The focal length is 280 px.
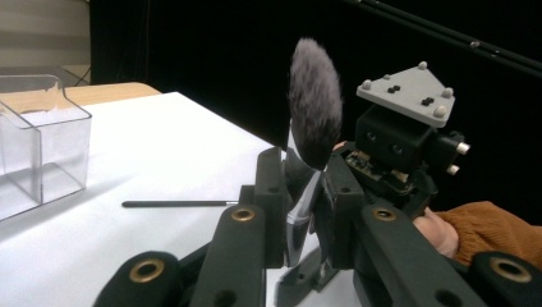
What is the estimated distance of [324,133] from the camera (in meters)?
0.068

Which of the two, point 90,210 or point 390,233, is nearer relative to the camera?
point 390,233

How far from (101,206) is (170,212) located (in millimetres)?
66

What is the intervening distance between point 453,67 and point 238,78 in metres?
0.727

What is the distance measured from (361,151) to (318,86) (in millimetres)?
158

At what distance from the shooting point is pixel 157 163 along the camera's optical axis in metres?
0.363

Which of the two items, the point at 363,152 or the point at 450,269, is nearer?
the point at 450,269

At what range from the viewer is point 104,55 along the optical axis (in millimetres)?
1169

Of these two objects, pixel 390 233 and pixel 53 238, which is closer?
pixel 390 233

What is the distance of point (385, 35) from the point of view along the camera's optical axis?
0.852 meters

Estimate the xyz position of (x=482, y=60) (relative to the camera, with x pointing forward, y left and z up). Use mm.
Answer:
(777, -602, 262)

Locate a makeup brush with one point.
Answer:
(312, 120)

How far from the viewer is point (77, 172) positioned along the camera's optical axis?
0.263 metres

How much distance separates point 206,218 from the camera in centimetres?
31.3

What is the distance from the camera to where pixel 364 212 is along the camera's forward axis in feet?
0.232

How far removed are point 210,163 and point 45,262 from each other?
225mm

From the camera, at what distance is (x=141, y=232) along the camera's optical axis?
0.266 metres

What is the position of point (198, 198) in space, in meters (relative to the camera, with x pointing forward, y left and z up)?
(0.335, 0.086, -0.055)
